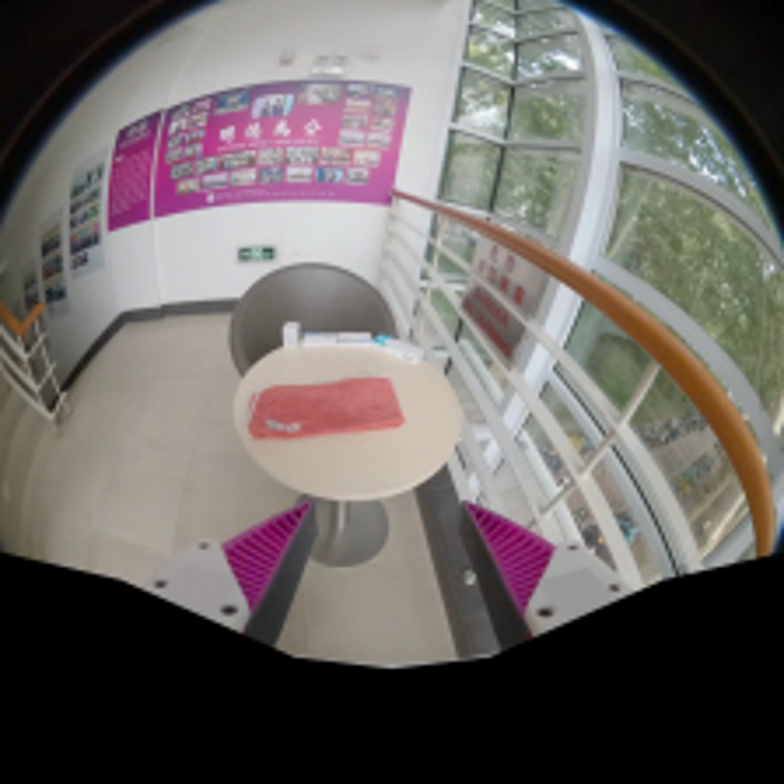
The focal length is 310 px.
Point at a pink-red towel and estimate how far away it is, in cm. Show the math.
Pixel: (355, 404)
Edges: (252, 413), (398, 402)
Size in the image = √((398 - 252)² + (413 - 402)²) = 146 px
Real size ≈ 35.6 cm
Distance = focal length · real size / size in the image = 310 · 35.6 / 146 = 75.6 cm
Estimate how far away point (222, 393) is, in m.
1.743
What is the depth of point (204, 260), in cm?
220.4
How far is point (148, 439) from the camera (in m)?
1.343
